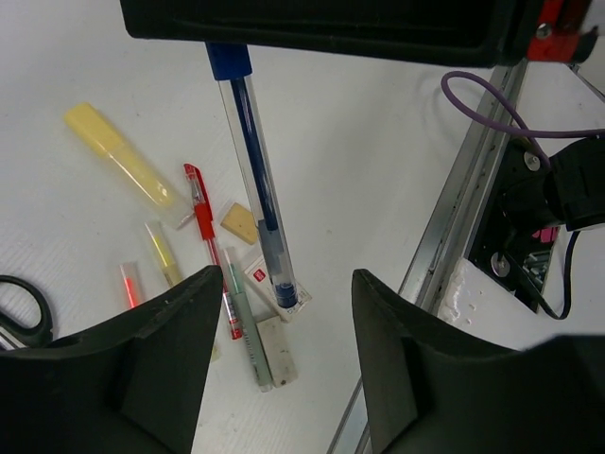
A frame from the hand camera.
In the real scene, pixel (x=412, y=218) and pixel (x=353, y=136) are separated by 11 cm, point to point.
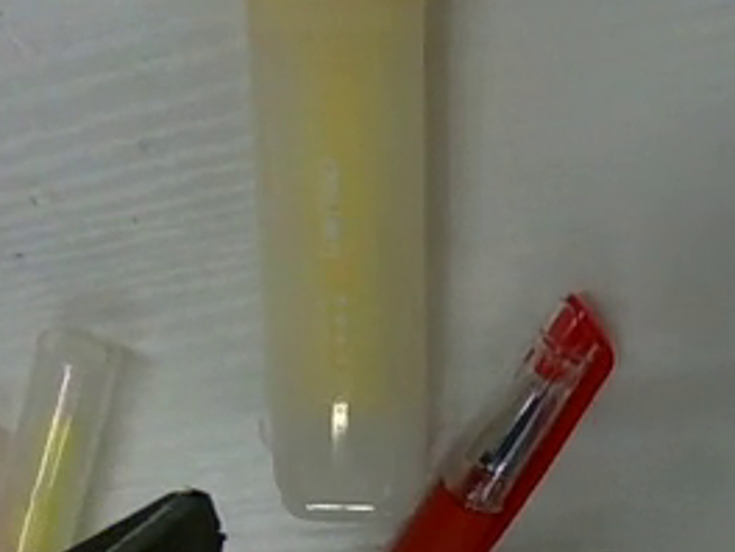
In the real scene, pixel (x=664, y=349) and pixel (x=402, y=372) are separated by 4 cm, point to point.
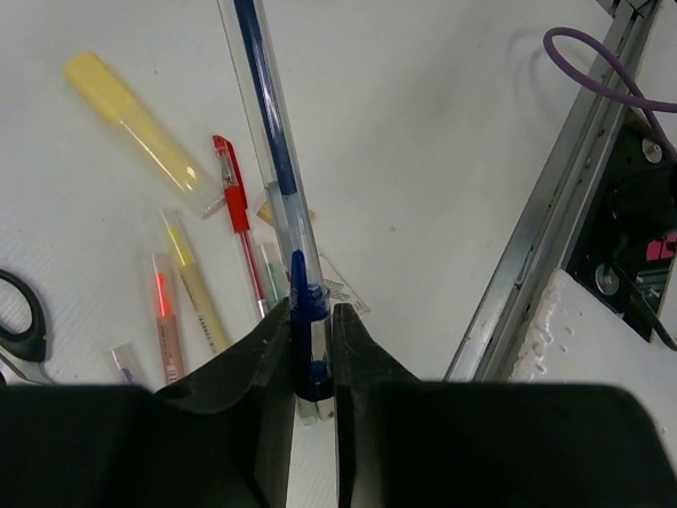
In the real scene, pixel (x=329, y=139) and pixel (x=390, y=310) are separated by 13 cm, point to point.
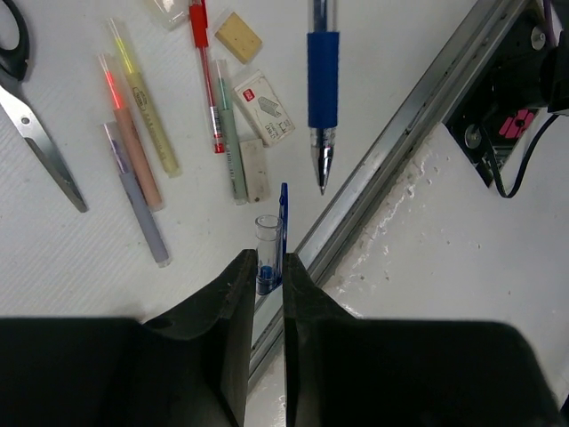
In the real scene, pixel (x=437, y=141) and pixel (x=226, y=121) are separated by 25 cm, point to point.
